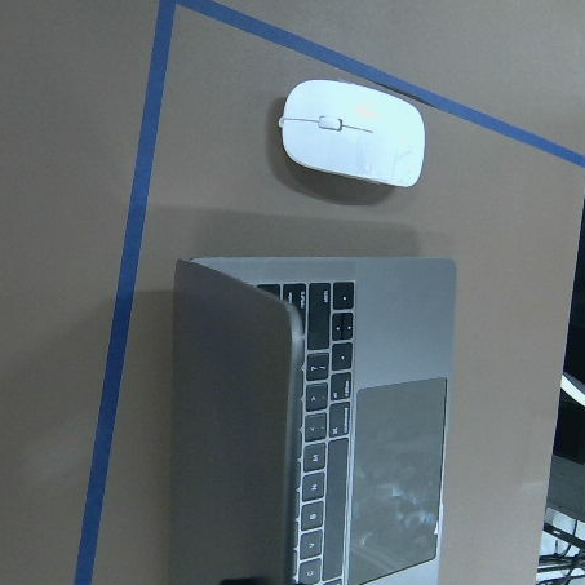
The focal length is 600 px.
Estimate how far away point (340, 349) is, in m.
0.34
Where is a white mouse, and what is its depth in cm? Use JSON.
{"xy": [344, 128], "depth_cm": 38.0}
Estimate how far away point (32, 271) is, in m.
0.32
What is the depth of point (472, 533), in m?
0.48
